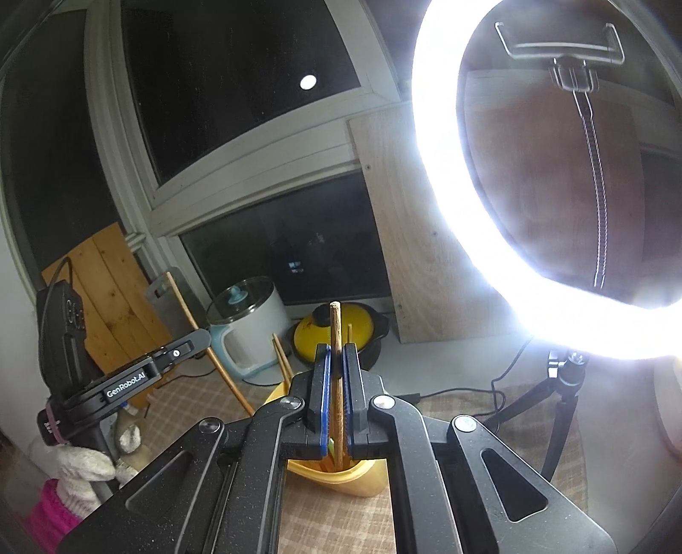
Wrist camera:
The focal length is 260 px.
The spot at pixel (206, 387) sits 53.6 cm from the camera.
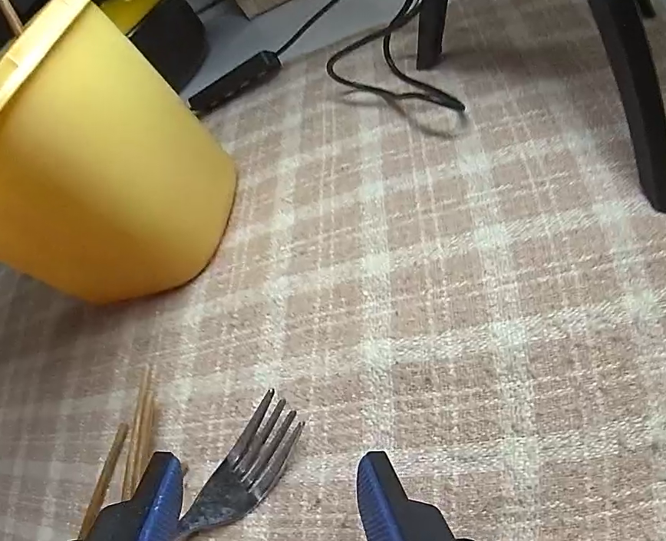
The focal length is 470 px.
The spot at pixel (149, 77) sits 19.9 cm from the camera.
